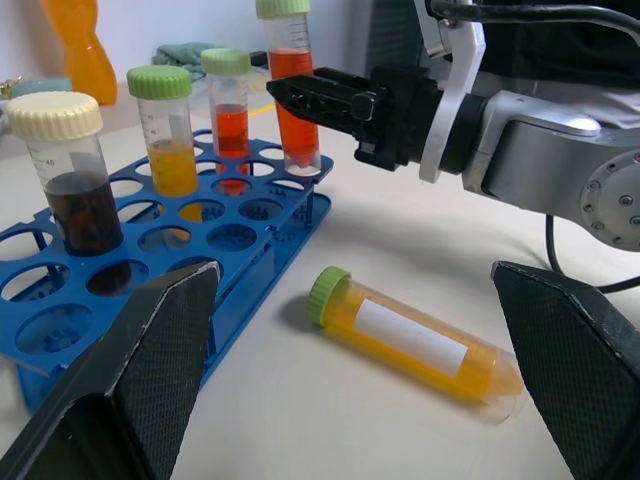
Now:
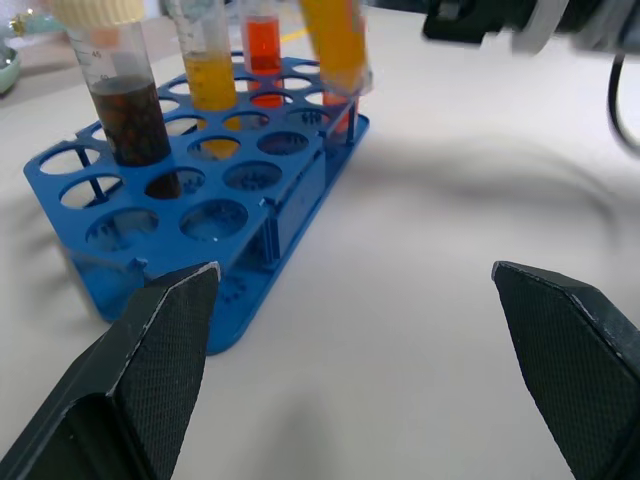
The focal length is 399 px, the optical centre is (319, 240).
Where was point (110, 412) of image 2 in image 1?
on the gripper
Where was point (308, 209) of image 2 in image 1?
[254, 299]
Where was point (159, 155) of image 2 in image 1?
[109, 245]
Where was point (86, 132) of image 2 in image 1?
[44, 214]
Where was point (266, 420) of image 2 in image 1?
out of view
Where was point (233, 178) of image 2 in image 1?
hidden
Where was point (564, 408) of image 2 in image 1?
on the gripper
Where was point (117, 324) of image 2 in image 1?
on the gripper
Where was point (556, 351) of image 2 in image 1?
on the gripper
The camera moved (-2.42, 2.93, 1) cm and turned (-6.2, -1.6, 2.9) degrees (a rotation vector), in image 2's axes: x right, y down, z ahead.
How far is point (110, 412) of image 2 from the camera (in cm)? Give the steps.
Same point in image 1: it moves with the camera, so can't triangulate
Estimated depth ≈ 5.6 cm
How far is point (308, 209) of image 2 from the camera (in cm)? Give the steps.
Same point in image 1: (254, 299)
Lens distortion: small
With the camera's turn undone = (254, 299) rotated by (6.2, 1.6, -2.9) degrees = (268, 258)
Parallax in y = 258 − 209 = 49 px
Pixels from centre = 258 − 240 = 18 px
Depth = (focal length × move down − pixels from centre × move ahead) / parallax = (399 × 2.93 − 18 × 1) / 49 = (1169.07 − 18) / 49 = 1151.07 / 49 = 23.5 cm
